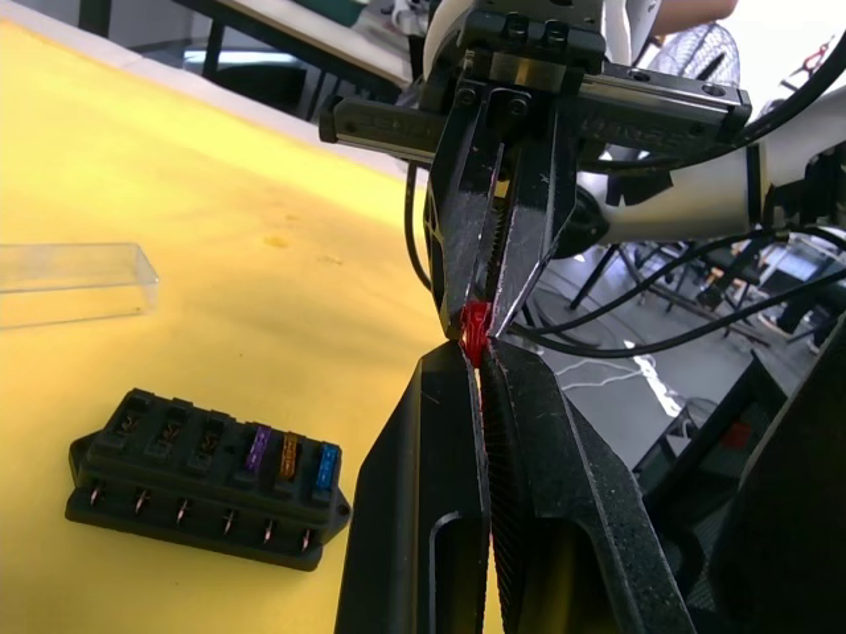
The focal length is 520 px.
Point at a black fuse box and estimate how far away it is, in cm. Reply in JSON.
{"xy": [175, 472], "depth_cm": 18.0}
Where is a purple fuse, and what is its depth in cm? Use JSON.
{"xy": [262, 432], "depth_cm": 20.4}
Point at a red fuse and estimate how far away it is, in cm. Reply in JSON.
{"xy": [477, 311], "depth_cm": 9.2}
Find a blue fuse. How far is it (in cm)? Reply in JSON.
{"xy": [331, 452], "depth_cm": 21.0}
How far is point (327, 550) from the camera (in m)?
0.209
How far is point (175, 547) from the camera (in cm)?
18.8
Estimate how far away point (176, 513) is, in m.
0.183
